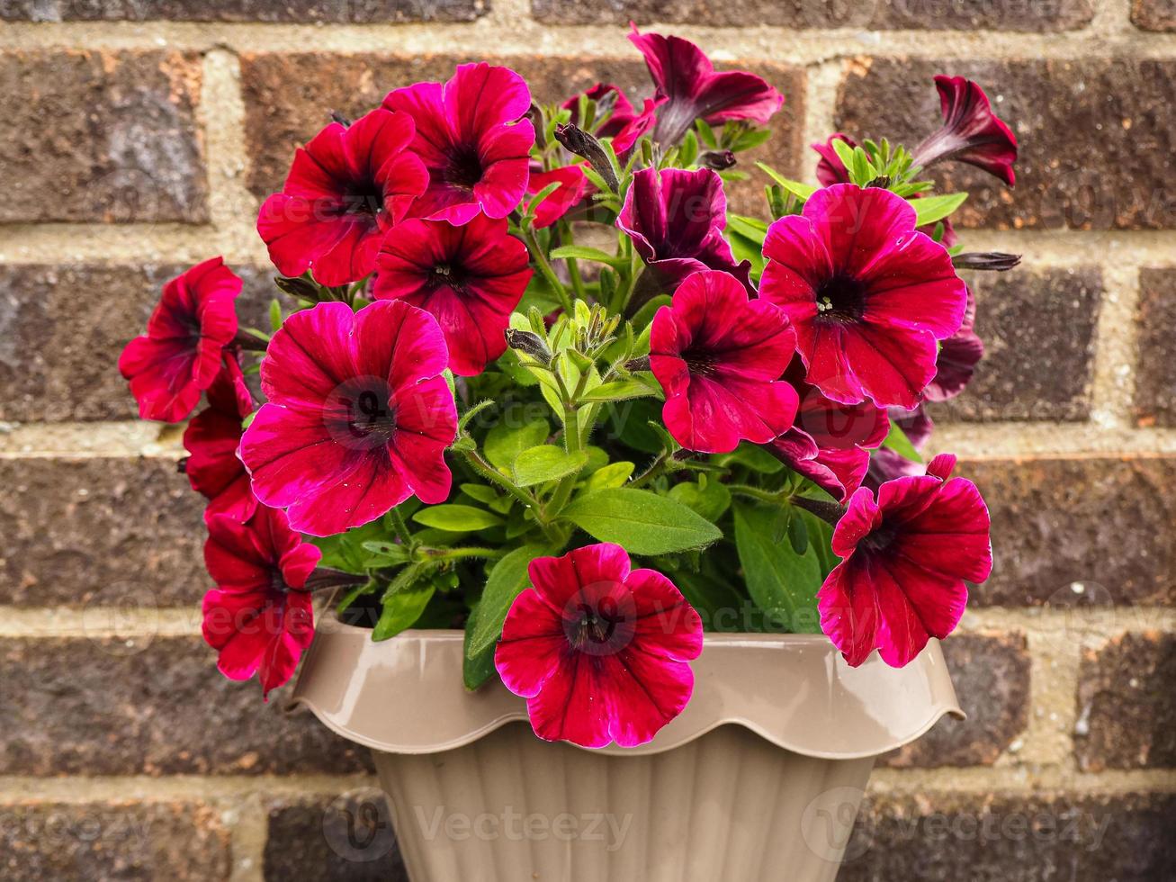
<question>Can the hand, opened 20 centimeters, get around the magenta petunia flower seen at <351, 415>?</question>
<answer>Yes.</answer>
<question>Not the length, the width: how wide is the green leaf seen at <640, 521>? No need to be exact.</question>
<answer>Approximately 2 centimeters.</answer>
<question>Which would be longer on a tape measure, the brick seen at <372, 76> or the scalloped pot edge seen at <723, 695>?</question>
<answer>The brick.</answer>
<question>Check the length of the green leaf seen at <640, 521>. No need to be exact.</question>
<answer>Approximately 5 centimeters.</answer>
